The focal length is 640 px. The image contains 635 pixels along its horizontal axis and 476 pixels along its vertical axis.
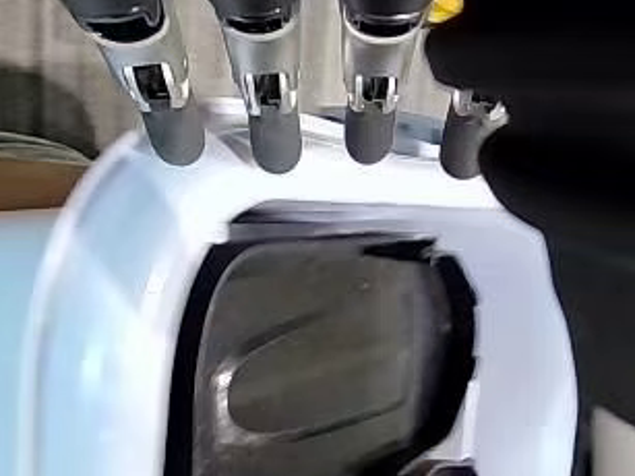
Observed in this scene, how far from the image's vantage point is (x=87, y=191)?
12.6 centimetres

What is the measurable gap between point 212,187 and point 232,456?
0.142 metres

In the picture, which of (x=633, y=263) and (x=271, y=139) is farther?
(x=271, y=139)

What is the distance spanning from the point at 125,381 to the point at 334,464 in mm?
194

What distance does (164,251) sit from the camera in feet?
0.413

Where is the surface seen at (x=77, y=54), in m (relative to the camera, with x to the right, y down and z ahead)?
(-0.206, -0.155, 0.572)

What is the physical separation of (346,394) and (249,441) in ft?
0.216

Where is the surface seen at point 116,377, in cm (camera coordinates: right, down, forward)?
(-3.8, 2.7, 12.1)

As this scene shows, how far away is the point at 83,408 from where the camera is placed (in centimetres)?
12.0

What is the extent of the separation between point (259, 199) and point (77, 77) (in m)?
0.488

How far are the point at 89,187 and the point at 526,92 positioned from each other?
93mm

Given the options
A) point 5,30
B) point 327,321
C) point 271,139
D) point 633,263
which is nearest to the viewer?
point 633,263

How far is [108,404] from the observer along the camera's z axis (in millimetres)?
121

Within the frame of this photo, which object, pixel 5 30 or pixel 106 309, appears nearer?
pixel 106 309

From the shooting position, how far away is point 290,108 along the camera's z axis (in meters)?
0.143

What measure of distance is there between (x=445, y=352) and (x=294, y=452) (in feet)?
0.473

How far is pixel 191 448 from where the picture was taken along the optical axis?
179 millimetres

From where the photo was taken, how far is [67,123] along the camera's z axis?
0.570m

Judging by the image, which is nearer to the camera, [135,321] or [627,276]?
[627,276]

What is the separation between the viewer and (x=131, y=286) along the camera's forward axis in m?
0.123

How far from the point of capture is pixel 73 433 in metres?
0.120

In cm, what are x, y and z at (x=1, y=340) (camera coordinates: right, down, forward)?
(-11.5, 3.7, 23.1)

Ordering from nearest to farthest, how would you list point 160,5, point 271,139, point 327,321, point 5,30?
point 160,5, point 271,139, point 327,321, point 5,30
